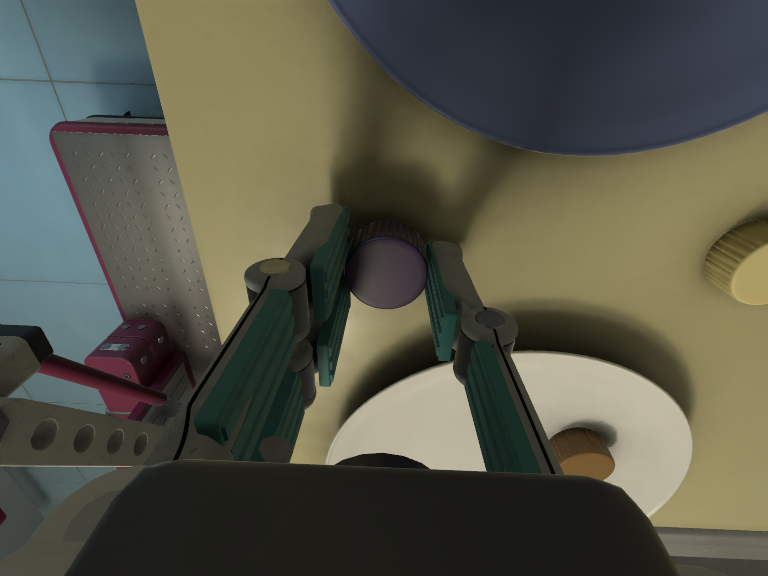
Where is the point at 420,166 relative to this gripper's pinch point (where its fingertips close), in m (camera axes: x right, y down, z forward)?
(0.013, -0.044, 0.008)

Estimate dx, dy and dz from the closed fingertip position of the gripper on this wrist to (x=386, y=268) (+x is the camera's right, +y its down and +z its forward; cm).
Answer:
(0.0, -0.5, 0.1)

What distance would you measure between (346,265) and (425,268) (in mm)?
28

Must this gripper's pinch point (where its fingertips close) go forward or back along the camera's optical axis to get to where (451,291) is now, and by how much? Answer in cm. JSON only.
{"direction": "back", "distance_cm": 2.1}

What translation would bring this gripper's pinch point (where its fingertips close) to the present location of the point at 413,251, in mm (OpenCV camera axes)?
(9, -11, -3)

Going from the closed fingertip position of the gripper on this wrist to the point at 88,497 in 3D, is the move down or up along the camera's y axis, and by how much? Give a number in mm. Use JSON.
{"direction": "down", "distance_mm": 26}

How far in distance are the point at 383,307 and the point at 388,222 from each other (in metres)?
0.032

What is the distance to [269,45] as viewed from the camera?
0.122 metres

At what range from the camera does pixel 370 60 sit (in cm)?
12.3

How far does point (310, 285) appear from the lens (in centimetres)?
10.7

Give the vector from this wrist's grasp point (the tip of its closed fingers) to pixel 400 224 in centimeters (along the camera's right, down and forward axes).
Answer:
(0.5, -2.2, 0.6)

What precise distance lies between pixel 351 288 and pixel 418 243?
0.097 feet

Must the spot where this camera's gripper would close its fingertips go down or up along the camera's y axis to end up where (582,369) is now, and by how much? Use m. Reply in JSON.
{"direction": "down", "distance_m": 0.039}

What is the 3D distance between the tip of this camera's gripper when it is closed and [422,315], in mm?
49

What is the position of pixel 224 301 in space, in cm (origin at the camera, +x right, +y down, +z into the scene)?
(-7.5, 0.6, 17.5)

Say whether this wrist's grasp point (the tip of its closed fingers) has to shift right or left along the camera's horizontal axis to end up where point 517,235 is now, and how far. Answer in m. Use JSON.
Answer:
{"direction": "right", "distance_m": 0.054}

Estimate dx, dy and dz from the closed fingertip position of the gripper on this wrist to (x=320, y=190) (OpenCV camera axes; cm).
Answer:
(-2.6, -3.7, 1.4)

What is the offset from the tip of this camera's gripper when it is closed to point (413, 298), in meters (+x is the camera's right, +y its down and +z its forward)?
(0.010, 0.005, 0.007)

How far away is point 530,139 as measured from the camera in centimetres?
11.7

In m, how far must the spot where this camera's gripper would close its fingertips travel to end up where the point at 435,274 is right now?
0.020
